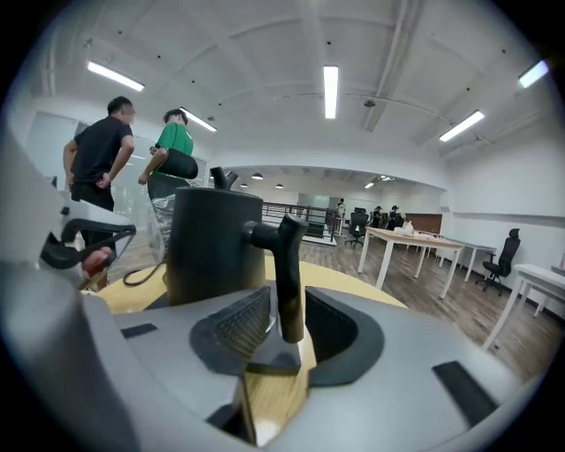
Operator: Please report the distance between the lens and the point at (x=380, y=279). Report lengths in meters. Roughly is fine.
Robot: 1.3 metres
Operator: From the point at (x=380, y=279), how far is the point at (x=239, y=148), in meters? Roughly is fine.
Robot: 5.3 metres
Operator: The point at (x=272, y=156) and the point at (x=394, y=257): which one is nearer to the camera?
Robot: the point at (x=394, y=257)
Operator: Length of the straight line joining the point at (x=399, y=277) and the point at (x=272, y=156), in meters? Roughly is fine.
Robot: 4.5 metres
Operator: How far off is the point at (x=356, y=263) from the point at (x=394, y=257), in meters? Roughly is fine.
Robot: 1.5 metres
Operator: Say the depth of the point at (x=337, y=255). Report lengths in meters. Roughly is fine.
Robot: 2.9 metres
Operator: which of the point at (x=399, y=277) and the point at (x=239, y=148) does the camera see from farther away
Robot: the point at (x=239, y=148)
